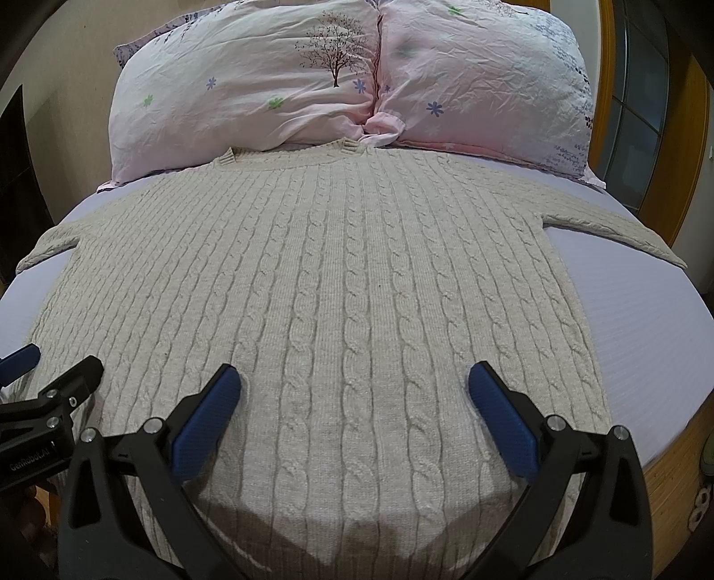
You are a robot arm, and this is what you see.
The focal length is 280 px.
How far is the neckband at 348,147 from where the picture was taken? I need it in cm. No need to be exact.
34
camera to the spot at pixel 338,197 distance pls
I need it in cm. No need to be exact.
21
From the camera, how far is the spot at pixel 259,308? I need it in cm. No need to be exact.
13
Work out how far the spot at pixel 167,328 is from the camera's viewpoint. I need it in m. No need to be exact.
0.11
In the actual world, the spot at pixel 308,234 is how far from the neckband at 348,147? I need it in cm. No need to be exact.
24
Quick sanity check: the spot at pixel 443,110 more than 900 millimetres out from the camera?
No
